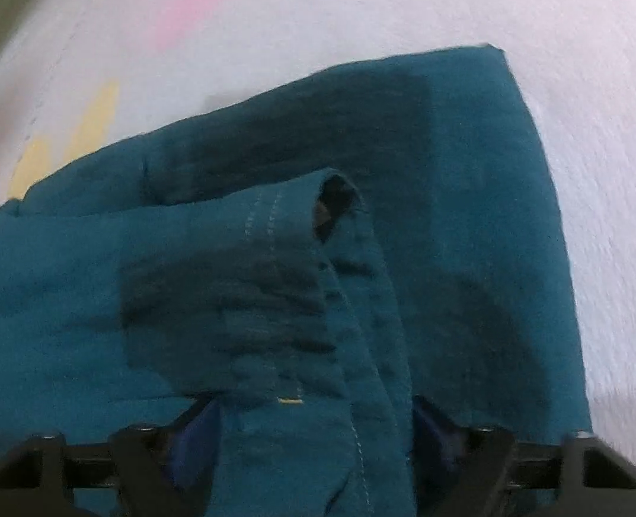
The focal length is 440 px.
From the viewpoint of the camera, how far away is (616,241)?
13.4cm

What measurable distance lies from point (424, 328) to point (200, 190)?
0.106m

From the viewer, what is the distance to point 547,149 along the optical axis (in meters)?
0.154

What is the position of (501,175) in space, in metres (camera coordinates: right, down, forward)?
(0.061, -0.029, 0.139)

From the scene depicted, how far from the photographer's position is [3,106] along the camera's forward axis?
377 mm

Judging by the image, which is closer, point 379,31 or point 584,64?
point 584,64

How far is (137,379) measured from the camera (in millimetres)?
153

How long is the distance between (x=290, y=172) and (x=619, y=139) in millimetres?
132

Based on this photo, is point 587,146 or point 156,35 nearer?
point 587,146

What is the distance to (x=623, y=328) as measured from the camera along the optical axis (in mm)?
126

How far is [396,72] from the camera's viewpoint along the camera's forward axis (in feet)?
0.513

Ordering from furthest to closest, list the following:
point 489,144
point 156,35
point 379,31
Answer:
1. point 156,35
2. point 379,31
3. point 489,144

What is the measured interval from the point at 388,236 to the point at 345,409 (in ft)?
0.195

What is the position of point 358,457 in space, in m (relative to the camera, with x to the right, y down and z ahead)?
(0.012, 0.055, 0.115)

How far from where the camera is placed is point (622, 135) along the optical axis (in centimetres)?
14.2

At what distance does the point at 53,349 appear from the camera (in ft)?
0.549

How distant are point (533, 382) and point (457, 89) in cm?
10.4

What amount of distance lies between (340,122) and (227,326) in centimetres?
8.5

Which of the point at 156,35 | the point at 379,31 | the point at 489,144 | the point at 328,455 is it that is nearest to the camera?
the point at 328,455

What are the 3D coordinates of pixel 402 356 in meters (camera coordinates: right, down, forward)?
(0.026, 0.030, 0.133)

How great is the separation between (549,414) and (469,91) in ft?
0.372

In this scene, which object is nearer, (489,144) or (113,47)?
(489,144)

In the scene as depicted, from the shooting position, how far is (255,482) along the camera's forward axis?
0.120 metres
